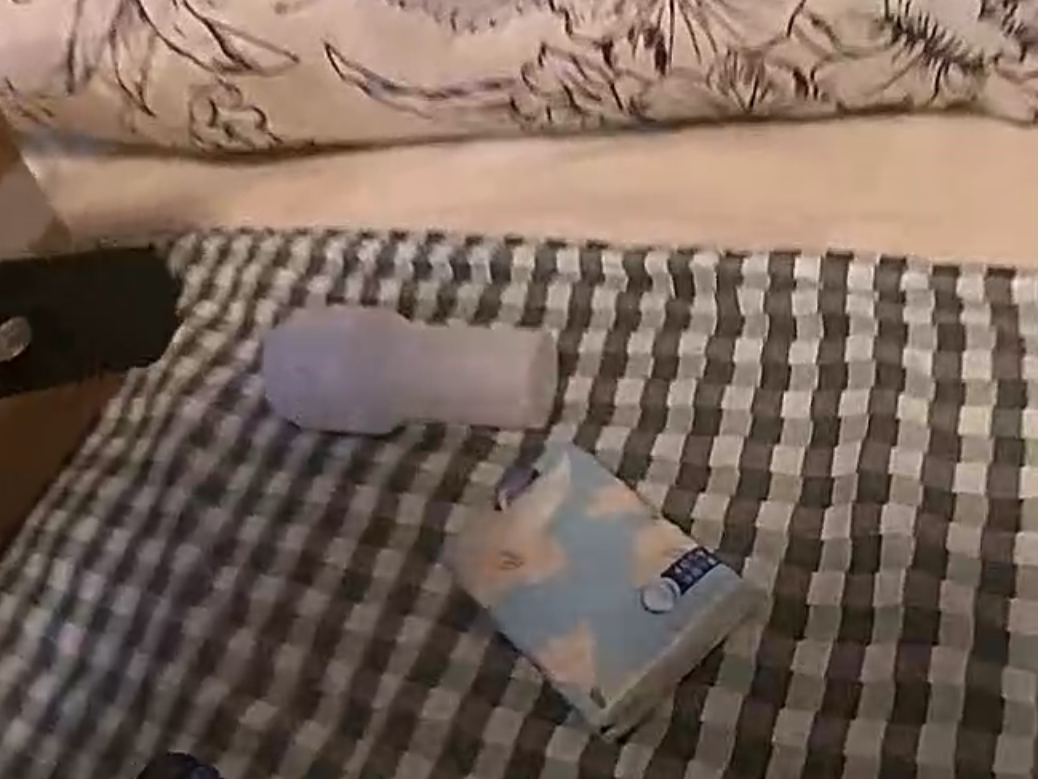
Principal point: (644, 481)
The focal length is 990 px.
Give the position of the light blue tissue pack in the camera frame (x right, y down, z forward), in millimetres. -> -11, 27, 251
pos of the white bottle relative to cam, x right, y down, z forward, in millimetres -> -77, -37, 313
